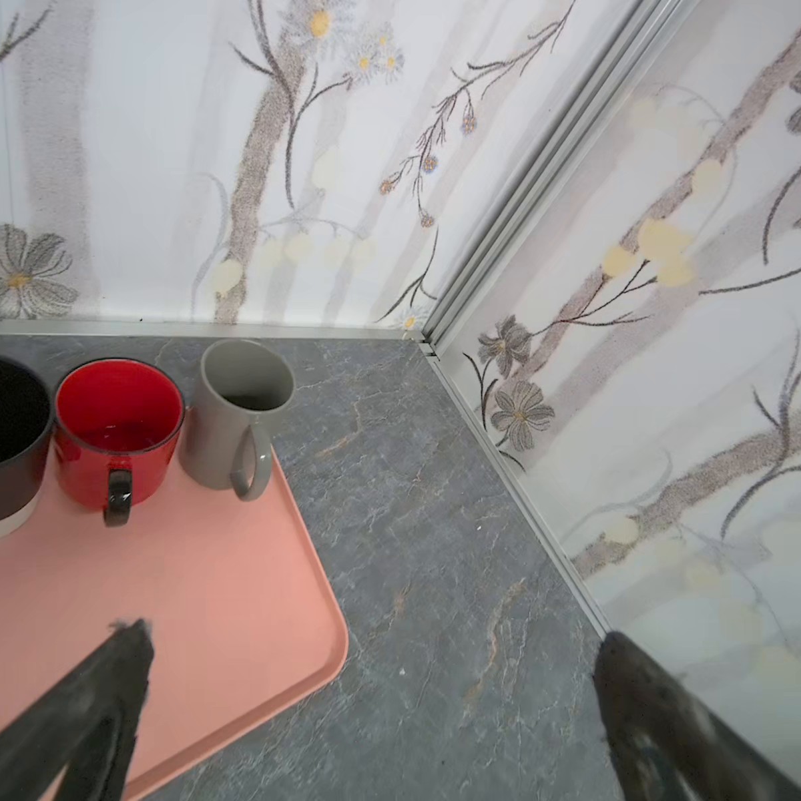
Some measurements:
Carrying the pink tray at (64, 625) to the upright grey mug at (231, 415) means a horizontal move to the right in the frame.
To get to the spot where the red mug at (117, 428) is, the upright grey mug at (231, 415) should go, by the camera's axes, 11 cm to the left, 1 cm down and 4 cm forward.
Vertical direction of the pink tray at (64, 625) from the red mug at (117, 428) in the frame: down
